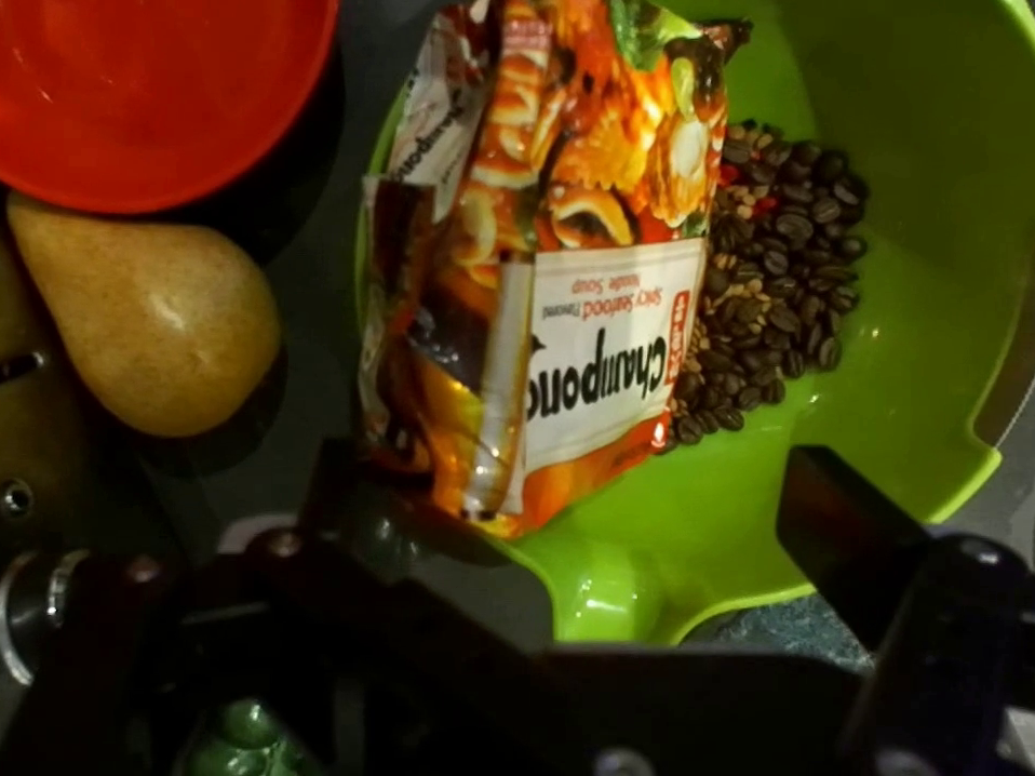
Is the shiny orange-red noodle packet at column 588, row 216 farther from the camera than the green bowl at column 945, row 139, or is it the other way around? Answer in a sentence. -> In terms of distance to the camera, between the shiny orange-red noodle packet at column 588, row 216 and the green bowl at column 945, row 139 the larger belongs to the green bowl.
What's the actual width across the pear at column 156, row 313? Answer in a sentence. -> The breadth of the pear at column 156, row 313 is about 0.074 m.
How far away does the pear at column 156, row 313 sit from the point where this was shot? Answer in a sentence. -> From the look of it, the pear at column 156, row 313 is 0.244 m from the camera.
